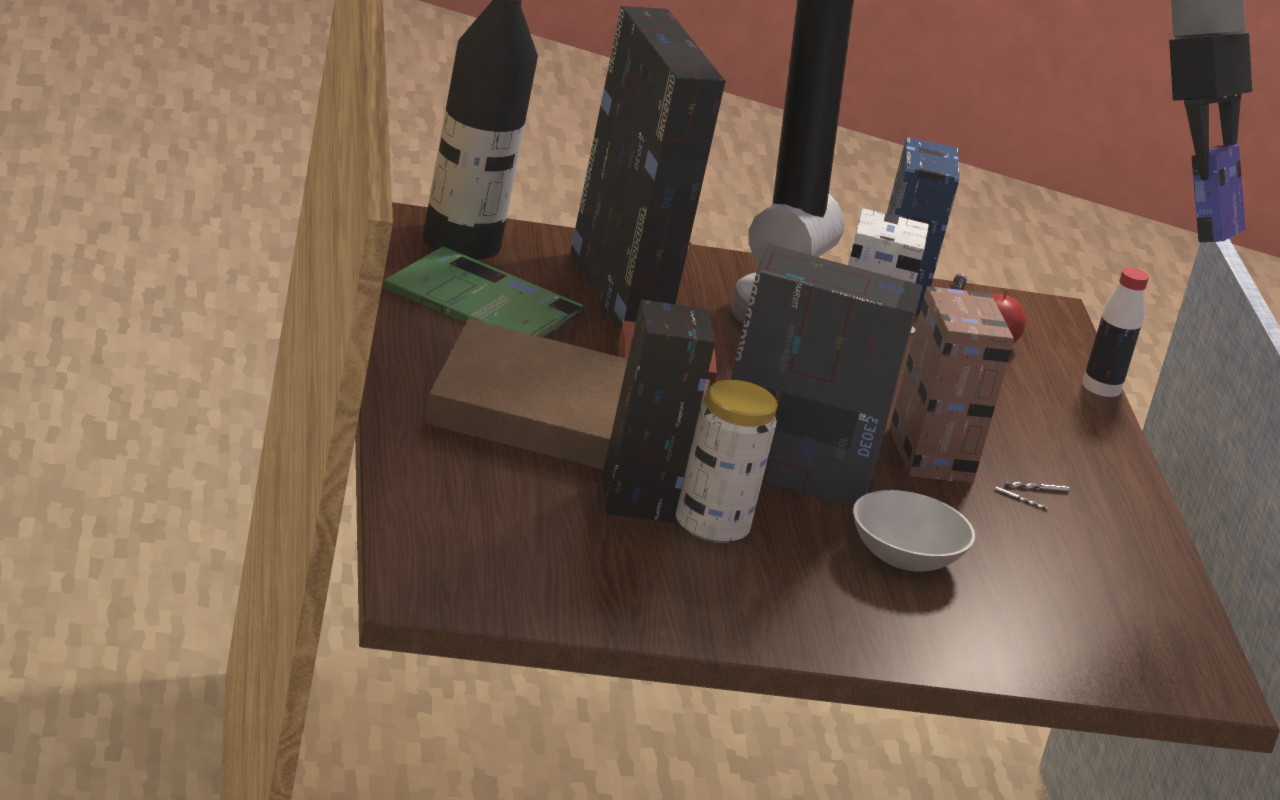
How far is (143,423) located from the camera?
172.88 inches

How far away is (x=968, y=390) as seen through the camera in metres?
3.217

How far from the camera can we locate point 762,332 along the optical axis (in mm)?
3116

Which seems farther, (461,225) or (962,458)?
(461,225)

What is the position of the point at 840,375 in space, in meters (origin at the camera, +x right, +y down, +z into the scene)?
(0.196, -0.024, 3.118)

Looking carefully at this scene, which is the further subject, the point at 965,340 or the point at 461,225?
the point at 461,225

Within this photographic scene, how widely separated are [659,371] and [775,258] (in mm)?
204

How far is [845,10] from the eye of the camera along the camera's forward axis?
131.71 inches

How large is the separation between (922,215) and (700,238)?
174.9cm

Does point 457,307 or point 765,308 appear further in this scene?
point 457,307

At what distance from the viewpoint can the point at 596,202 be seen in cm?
349.1

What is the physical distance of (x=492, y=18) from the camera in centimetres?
339.8

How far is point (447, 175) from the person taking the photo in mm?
3468

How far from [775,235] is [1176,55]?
504mm

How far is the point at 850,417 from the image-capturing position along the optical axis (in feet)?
10.286

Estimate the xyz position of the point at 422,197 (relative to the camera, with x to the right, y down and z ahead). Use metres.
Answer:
(-0.357, -0.332, 5.220)

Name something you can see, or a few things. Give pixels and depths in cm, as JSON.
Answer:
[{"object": "box", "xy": [529, 393], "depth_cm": 317.9}, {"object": "book", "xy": [481, 294], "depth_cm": 341.3}]

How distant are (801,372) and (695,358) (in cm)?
17.0
